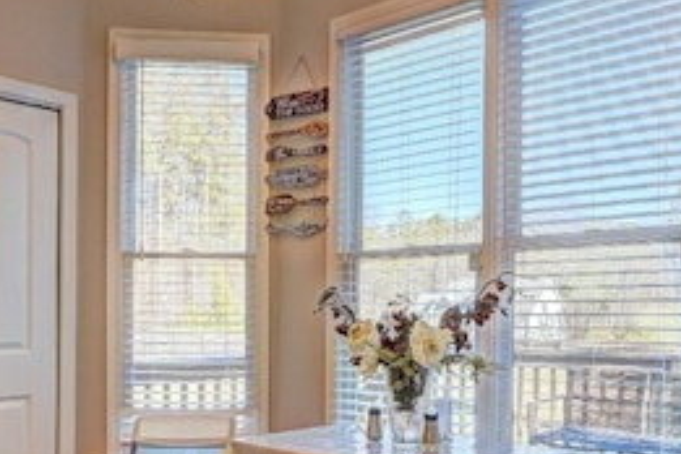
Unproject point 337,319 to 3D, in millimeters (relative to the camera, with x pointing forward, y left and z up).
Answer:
(3197, 9, -398)

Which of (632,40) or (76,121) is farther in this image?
(76,121)

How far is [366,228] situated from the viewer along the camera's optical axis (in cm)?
331

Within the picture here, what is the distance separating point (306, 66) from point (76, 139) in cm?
109

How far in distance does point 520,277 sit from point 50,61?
7.41 ft

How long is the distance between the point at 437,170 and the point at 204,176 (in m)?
1.14

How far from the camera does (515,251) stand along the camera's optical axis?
281cm

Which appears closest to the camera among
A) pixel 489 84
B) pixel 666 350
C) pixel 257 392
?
pixel 666 350

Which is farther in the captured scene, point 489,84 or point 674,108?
point 489,84

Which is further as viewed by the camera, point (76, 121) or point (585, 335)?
point (76, 121)

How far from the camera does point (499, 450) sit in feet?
7.76

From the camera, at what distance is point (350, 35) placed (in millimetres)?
3412

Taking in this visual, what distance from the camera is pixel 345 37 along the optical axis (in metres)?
3.43

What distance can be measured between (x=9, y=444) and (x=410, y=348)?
193 cm

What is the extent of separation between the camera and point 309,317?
3431 millimetres

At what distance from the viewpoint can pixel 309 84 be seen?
356 centimetres

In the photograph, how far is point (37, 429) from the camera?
131 inches

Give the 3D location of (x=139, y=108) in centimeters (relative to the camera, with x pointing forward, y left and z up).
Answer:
(363, 92, 52)

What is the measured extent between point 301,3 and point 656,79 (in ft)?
5.63

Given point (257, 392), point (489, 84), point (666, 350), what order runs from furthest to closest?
point (257, 392) > point (489, 84) > point (666, 350)

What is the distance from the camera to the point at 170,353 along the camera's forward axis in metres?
3.52

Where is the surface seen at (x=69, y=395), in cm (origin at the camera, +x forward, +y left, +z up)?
(341, 122, -77)

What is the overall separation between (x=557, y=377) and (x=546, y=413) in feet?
0.45
